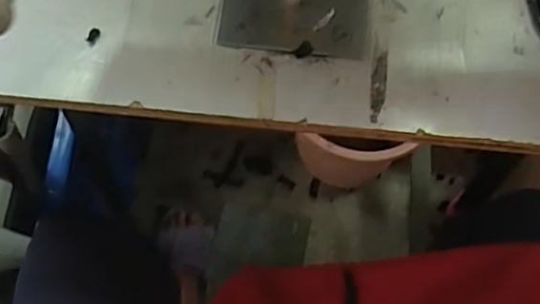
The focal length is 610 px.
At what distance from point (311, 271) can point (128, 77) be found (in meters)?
0.282

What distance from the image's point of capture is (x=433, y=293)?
507 millimetres

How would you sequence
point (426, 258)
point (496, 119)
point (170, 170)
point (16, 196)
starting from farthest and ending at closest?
1. point (170, 170)
2. point (16, 196)
3. point (426, 258)
4. point (496, 119)

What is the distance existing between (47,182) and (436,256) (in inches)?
15.33

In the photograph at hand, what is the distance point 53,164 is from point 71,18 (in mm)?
290

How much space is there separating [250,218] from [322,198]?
9.28 inches

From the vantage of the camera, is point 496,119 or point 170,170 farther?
point 170,170

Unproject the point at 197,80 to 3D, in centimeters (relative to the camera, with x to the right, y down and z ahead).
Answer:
(-4.5, -4.4, 37.2)

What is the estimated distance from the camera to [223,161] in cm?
105.7

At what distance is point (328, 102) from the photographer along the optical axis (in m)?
0.365

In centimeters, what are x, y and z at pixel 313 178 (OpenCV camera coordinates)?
(7.3, 4.3, 104.2)

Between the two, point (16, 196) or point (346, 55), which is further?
point (16, 196)

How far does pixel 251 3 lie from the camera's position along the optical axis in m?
0.389

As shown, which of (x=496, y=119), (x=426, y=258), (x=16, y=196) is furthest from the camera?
(x=16, y=196)

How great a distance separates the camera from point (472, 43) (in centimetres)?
37.6

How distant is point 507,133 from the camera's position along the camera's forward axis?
0.358 m

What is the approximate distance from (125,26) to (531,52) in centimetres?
25.4

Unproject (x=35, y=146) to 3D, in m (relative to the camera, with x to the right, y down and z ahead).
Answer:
(-0.245, -0.006, 0.631)

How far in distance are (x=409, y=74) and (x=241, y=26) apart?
10.8 cm

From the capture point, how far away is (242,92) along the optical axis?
1.209ft

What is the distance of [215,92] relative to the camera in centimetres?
36.9

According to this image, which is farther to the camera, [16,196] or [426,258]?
[16,196]

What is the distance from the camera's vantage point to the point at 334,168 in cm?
103.8
